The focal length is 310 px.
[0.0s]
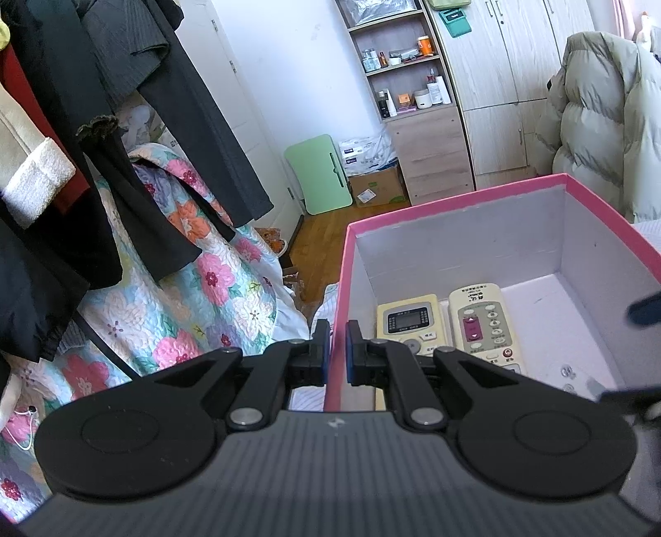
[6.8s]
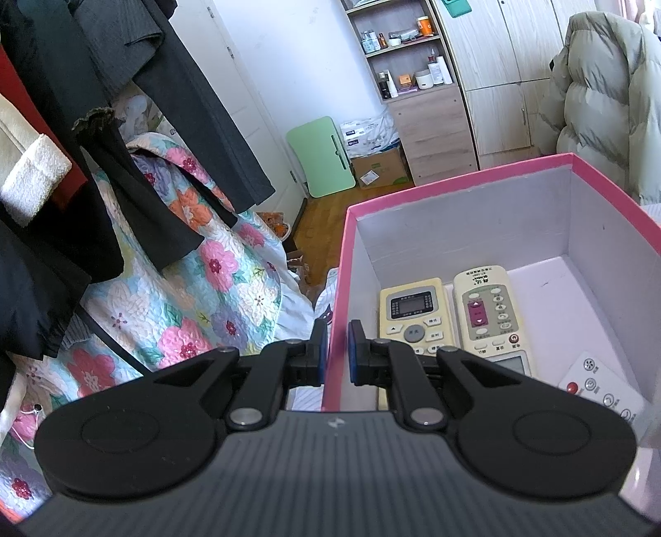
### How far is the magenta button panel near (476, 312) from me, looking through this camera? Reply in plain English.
The depth is 22.7 centimetres.

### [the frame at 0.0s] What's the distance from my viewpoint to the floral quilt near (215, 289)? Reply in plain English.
Roughly 93.5 centimetres.

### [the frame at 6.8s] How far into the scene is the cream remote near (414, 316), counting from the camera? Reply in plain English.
22.8 centimetres from the camera.

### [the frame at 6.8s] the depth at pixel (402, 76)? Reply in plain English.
163.9 centimetres or so.

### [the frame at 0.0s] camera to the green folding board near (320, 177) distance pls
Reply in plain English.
The green folding board near (320, 177) sits about 231.1 centimetres away.

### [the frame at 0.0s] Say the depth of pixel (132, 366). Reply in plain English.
About 56.3 centimetres.

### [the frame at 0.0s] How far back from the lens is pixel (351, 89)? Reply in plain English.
That's 188.4 centimetres.

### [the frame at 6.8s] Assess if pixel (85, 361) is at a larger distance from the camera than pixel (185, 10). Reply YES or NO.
NO

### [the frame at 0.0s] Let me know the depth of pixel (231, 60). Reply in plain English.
Close to 180.2 centimetres.

